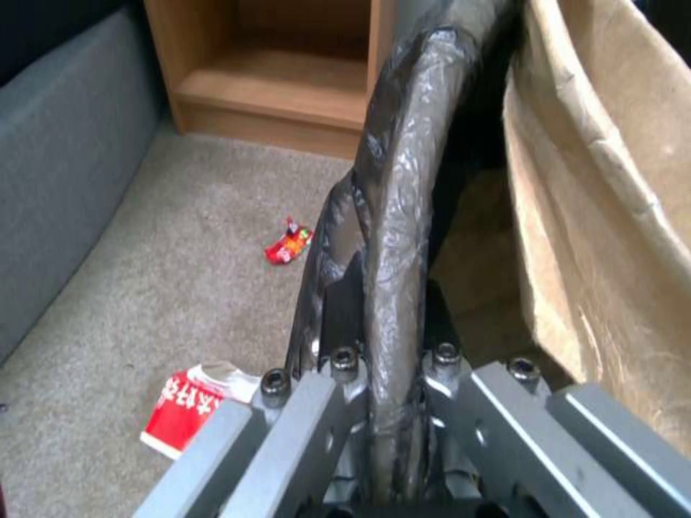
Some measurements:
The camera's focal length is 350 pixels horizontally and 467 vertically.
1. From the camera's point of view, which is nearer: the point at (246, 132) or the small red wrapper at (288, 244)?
the small red wrapper at (288, 244)
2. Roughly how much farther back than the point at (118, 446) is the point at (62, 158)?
approx. 8.8 centimetres
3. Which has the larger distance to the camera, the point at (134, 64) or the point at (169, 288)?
the point at (134, 64)
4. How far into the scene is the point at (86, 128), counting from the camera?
approx. 49.1 centimetres
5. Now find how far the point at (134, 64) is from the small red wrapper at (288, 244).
approx. 34.9 centimetres
